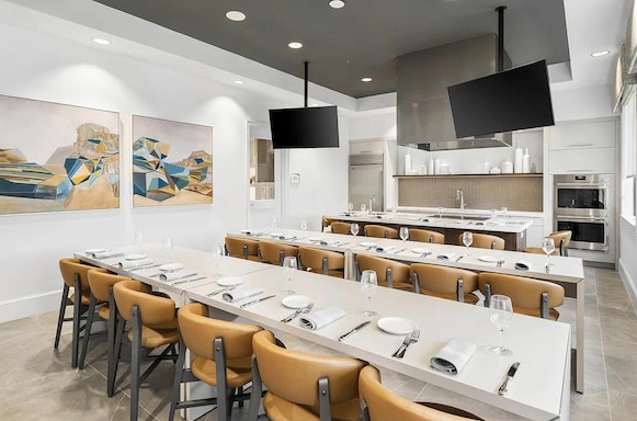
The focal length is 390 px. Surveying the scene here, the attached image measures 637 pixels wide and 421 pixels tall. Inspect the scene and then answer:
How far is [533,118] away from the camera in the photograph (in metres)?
3.41

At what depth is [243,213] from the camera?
6235mm

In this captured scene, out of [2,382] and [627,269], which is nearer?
[2,382]

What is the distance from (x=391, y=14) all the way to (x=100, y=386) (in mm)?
4147

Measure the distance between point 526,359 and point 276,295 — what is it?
1280 millimetres

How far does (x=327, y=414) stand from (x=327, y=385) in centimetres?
11

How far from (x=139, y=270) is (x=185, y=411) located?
1055 mm

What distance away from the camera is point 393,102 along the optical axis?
288 inches

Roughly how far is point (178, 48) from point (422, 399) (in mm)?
4448

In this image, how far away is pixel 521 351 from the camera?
1.42 metres

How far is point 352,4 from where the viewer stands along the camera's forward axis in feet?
12.5

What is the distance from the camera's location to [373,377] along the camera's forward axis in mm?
1239

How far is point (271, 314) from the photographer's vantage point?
6.17ft

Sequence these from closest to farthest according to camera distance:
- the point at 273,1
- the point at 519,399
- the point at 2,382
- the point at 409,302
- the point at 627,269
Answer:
1. the point at 519,399
2. the point at 409,302
3. the point at 2,382
4. the point at 273,1
5. the point at 627,269

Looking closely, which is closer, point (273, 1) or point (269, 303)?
point (269, 303)

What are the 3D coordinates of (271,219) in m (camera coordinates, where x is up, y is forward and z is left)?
(-0.17, 6.77, 0.82)

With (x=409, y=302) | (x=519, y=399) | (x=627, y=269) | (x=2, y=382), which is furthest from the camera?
(x=627, y=269)

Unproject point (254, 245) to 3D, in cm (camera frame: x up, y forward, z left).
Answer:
(-39, 434, 71)

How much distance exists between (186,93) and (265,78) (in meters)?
1.16

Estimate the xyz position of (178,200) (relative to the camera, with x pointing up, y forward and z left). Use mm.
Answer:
(139, 5297, 1902)

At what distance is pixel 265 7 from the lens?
12.8 ft

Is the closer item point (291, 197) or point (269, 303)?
point (269, 303)

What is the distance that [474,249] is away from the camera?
357 cm
